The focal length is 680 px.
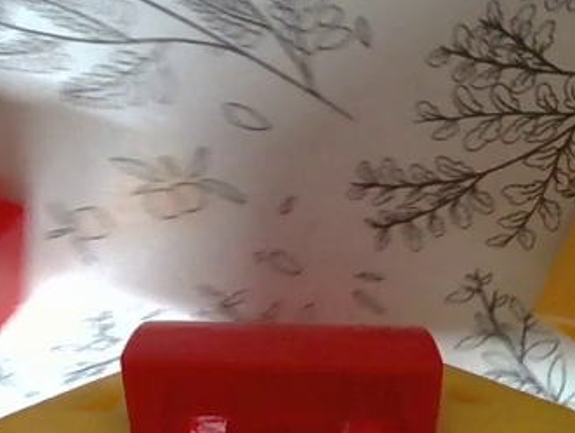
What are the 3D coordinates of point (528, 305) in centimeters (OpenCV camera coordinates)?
(3.6, 1.3, 10.4)

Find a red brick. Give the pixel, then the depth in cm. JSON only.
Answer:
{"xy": [282, 400], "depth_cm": 7.3}

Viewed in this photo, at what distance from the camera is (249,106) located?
3.72 inches

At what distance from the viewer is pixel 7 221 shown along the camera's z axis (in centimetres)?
9.9

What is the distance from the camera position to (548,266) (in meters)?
0.101

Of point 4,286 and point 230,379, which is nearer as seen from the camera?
point 230,379

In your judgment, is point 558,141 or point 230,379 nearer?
point 230,379

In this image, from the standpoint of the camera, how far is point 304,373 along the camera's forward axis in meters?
0.071

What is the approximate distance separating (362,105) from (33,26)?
4.7 cm

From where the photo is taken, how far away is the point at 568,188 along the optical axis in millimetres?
95

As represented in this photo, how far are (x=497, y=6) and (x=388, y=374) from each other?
0.158 feet

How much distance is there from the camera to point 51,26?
0.092 meters

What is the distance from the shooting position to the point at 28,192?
0.104m

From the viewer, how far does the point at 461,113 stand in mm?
92

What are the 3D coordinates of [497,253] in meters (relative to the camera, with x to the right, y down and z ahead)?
(0.031, 0.005, 0.100)

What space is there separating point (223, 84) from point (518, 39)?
4.0 cm
